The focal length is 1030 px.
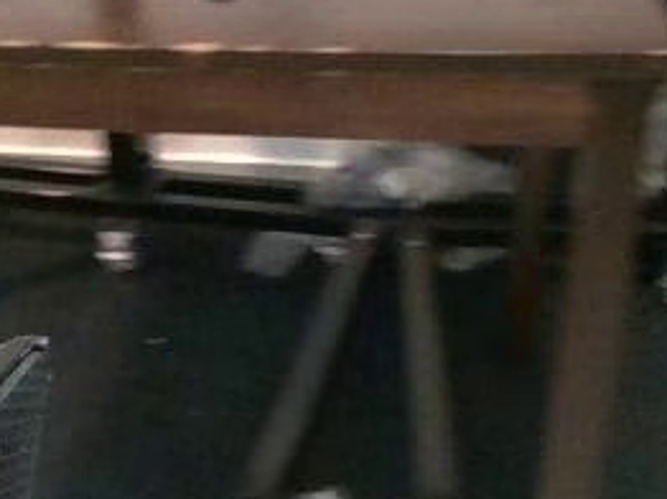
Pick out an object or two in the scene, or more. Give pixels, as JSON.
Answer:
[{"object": "table", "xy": [207, 24]}, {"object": "black mat", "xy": [156, 380]}]

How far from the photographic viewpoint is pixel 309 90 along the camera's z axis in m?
0.67

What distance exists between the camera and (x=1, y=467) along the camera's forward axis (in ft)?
0.30

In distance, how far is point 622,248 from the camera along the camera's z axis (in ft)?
2.29

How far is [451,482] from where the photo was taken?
102.5 cm
